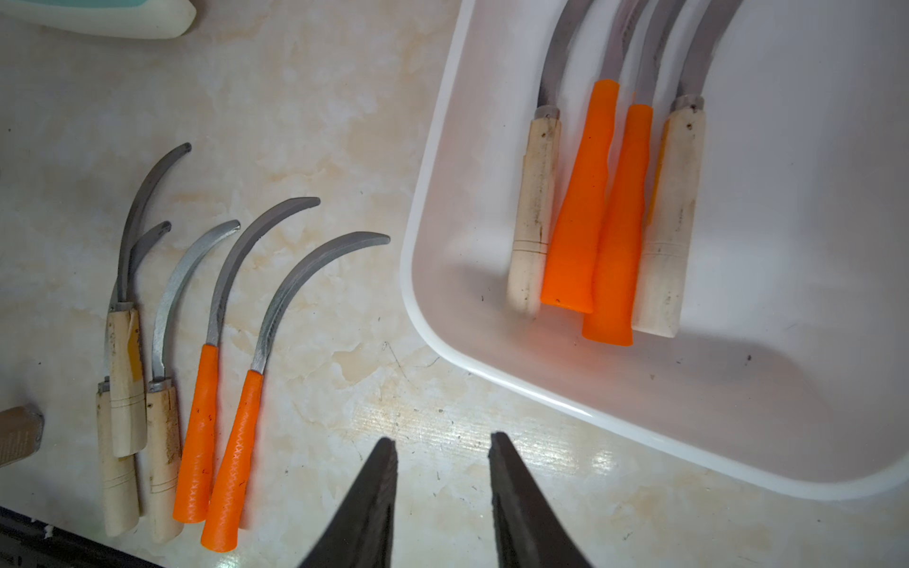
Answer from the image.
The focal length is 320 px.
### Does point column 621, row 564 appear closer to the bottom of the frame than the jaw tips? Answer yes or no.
Yes.

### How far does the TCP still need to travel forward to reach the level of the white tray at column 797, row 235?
12.4 centimeters.

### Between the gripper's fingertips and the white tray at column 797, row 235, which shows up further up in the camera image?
The white tray at column 797, row 235.

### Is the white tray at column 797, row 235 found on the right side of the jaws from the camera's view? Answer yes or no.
Yes.

